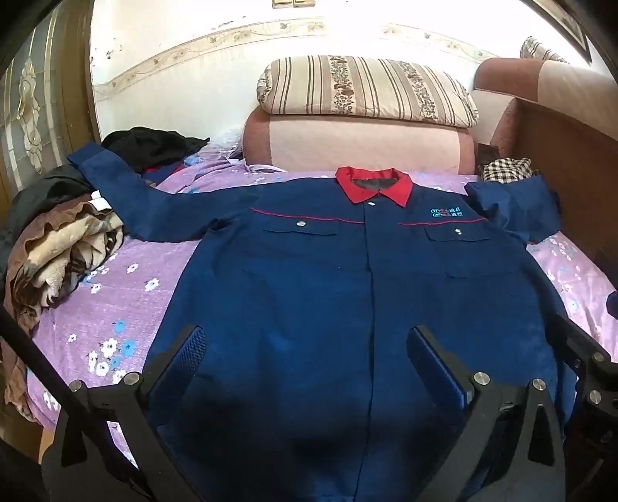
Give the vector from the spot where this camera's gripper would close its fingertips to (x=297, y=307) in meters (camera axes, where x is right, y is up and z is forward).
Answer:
(-0.010, -0.015, 0.101)

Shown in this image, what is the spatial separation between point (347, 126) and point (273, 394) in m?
0.669

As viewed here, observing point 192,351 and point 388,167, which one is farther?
point 388,167

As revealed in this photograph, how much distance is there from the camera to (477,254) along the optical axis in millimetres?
292

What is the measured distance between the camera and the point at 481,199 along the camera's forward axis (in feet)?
1.295

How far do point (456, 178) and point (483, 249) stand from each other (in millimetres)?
404

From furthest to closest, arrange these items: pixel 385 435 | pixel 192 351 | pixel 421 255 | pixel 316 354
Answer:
1. pixel 421 255
2. pixel 316 354
3. pixel 385 435
4. pixel 192 351

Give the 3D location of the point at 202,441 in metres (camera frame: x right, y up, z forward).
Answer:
(-0.080, -0.141, 0.126)

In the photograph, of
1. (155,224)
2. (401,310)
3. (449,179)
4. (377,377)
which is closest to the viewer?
(377,377)

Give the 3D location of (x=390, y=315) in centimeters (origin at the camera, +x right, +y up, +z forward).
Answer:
(8.1, -5.7, 21.6)

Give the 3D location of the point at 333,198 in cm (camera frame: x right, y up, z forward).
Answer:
(4.9, 11.3, 44.5)

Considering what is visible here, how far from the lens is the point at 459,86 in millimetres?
545

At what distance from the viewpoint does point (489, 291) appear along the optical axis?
23.1 centimetres

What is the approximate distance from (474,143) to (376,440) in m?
0.898

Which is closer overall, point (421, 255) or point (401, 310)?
point (401, 310)

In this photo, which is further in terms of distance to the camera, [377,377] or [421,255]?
[421,255]

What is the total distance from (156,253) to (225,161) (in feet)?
1.337

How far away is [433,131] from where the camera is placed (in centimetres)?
58.8

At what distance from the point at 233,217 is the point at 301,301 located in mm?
198

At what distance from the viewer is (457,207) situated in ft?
1.278

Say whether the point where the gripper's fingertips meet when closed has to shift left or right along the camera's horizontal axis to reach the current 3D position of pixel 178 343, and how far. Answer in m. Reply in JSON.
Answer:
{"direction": "left", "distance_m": 0.055}

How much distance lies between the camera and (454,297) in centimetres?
23.2

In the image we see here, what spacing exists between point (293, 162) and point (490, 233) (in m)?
0.545

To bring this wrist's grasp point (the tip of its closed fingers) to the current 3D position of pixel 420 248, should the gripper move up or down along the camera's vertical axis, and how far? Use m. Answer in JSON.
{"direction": "up", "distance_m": 0.048}

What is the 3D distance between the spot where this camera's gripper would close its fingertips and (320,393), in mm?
82

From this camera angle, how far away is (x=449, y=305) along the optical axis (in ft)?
0.731

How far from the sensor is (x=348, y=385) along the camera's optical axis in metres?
0.170
